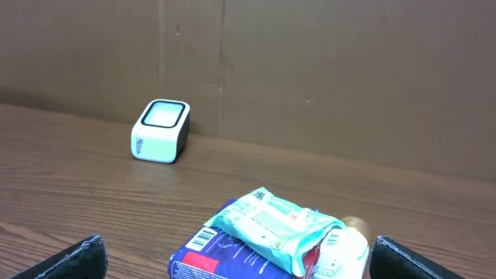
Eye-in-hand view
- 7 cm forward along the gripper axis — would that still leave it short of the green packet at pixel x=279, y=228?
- yes
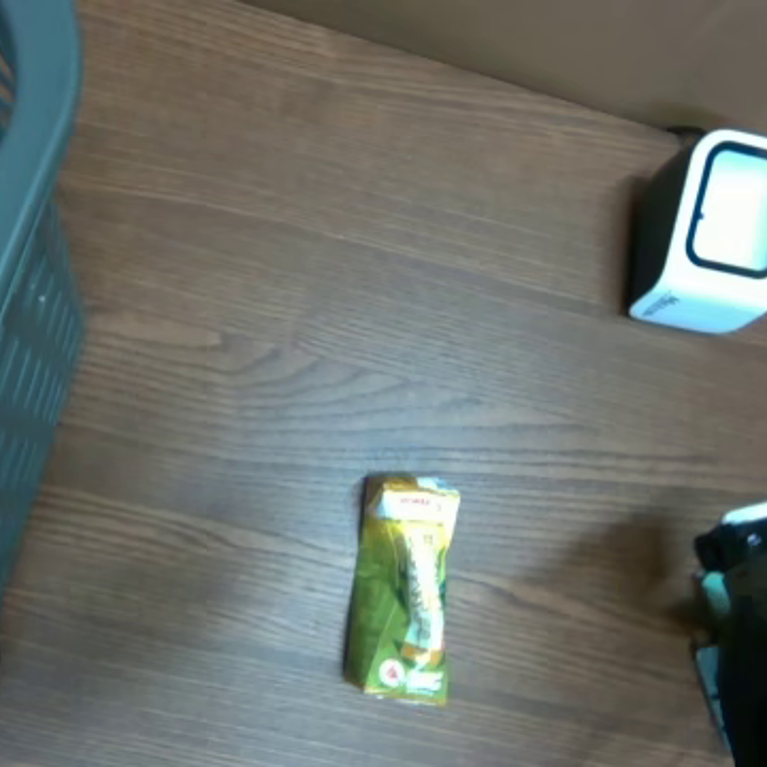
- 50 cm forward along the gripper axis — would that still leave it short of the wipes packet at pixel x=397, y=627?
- no
